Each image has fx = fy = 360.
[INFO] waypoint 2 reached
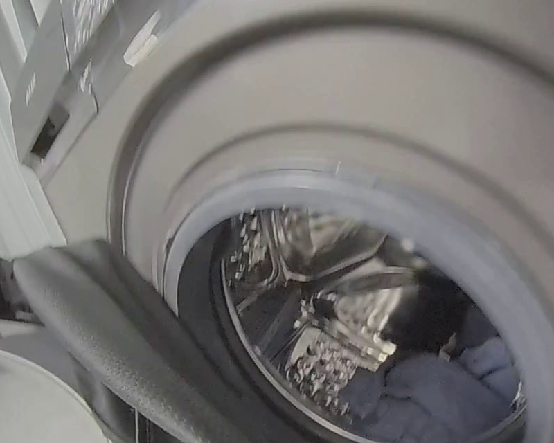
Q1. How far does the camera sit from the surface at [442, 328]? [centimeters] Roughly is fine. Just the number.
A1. 55

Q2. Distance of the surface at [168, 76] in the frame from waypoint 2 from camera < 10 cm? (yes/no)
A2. no

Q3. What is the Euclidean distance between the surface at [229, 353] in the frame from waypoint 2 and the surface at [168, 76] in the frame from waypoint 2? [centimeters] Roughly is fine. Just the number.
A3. 29

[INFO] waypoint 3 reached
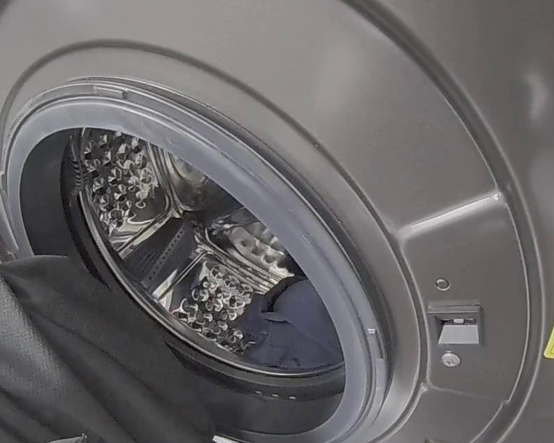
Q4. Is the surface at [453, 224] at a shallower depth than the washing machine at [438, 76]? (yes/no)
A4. no

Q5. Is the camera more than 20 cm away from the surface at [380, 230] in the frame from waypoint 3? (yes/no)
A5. no

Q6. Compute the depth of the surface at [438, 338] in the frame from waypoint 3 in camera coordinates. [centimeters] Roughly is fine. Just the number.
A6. 15

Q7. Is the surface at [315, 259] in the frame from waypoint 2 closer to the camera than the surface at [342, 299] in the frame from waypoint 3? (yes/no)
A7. no

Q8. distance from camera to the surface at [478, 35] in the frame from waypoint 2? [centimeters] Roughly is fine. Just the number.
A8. 12

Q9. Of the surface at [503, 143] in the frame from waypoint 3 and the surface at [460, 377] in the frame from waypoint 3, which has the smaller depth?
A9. surface at [503, 143] in the frame from waypoint 3

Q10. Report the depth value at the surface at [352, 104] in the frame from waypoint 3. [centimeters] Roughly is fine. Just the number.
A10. 12

